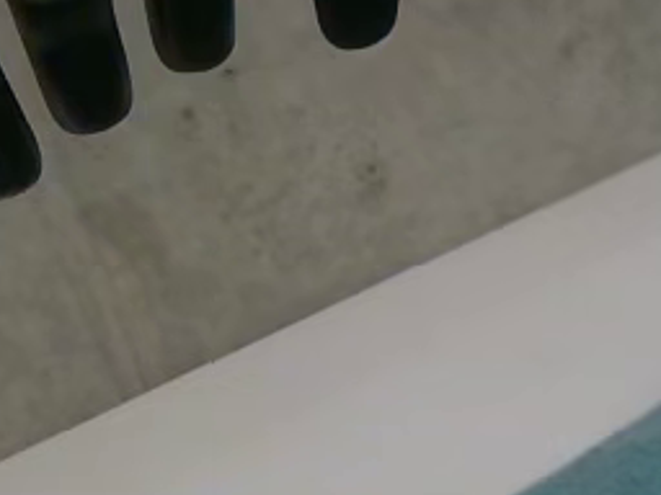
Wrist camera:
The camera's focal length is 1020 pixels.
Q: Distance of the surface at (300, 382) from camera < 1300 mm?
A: yes
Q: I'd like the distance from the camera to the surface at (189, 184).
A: approximately 665 mm
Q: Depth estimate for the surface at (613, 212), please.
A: approximately 747 mm
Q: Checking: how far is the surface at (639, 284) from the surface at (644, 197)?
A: approximately 181 mm
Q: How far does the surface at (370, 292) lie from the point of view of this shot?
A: approximately 717 mm
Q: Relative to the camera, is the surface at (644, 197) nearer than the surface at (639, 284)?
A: no
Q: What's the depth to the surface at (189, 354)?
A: approximately 667 mm
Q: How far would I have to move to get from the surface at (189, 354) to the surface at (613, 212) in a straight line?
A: approximately 325 mm
